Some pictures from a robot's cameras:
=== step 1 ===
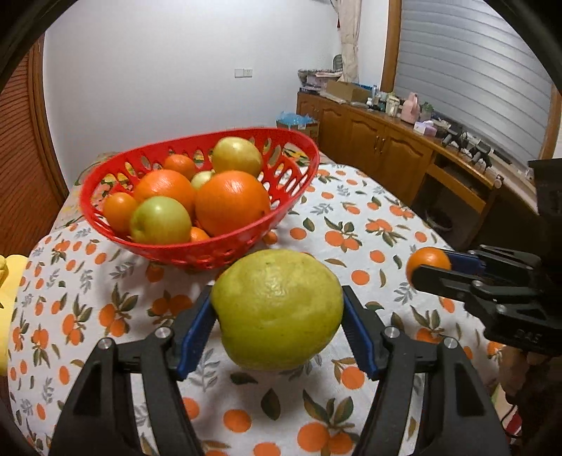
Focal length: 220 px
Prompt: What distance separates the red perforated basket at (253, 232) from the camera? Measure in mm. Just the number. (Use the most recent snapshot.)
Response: 144

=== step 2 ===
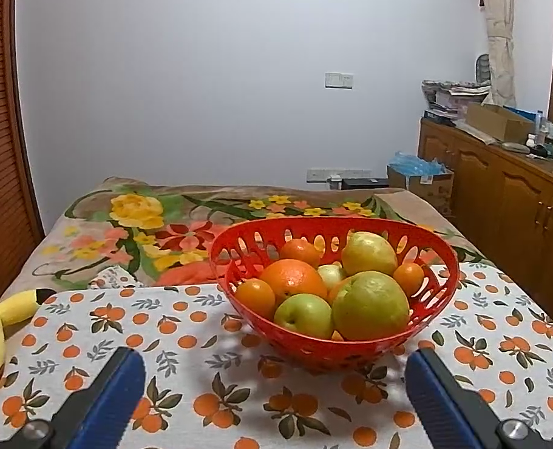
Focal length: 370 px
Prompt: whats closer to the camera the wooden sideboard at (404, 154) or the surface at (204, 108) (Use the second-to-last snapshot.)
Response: wooden sideboard at (404, 154)

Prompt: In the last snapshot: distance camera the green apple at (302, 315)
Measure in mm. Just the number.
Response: 301

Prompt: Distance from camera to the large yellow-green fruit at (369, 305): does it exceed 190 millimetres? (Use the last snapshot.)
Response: Yes.

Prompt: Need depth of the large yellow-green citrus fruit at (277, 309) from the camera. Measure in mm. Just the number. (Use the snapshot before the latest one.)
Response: 76

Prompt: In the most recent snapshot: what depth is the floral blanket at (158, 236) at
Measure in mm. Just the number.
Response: 1206

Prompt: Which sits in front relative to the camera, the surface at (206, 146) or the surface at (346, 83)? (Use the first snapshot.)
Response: surface at (206, 146)

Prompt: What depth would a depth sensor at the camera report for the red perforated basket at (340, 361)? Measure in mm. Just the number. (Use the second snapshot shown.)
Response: 303

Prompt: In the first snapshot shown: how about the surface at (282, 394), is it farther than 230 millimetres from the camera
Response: No.

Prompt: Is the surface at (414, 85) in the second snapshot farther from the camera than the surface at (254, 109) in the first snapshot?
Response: Yes.

